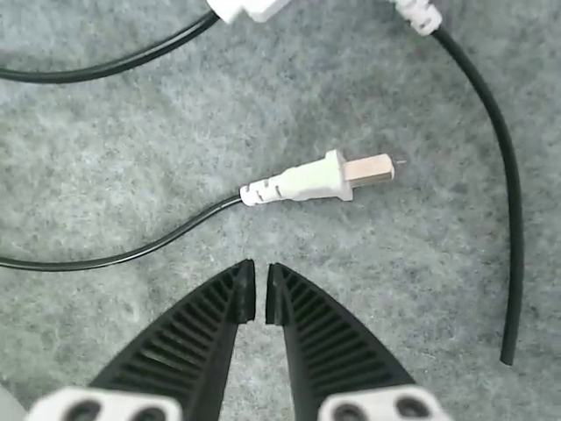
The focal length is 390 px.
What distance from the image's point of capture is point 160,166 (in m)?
0.152

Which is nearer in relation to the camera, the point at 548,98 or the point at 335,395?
the point at 335,395

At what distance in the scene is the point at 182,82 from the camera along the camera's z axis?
0.146m

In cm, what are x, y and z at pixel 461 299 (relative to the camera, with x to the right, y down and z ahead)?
(6.7, 3.4, 15.4)

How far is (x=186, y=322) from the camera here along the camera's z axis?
98 mm

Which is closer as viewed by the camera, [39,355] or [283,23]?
[283,23]

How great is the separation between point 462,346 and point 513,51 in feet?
0.364

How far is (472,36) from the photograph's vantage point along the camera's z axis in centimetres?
13.7

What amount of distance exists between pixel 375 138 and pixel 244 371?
10.8 cm

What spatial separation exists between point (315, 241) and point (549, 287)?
0.091 meters

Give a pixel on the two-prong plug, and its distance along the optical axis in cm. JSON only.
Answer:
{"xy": [306, 182], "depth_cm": 13.2}

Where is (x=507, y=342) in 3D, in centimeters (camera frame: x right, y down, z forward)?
(8.4, 5.1, 15.3)

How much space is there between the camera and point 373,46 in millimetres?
139

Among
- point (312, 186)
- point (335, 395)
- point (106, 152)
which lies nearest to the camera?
point (335, 395)

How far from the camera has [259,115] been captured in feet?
0.480

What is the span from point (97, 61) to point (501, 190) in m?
0.156

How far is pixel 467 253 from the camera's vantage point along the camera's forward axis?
0.150m

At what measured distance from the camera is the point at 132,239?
0.518ft
